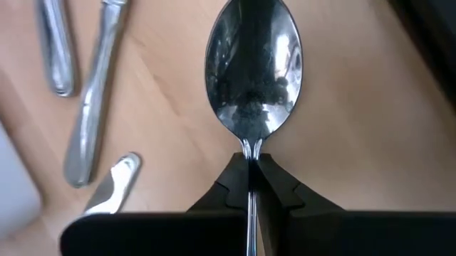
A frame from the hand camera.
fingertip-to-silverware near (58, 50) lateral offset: Left: 10.5 cm.
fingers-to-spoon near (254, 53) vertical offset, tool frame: Up: 5.1 cm.
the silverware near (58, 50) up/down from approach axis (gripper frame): Up: 5.1 cm.
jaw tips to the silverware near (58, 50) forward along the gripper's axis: 3.9 cm.
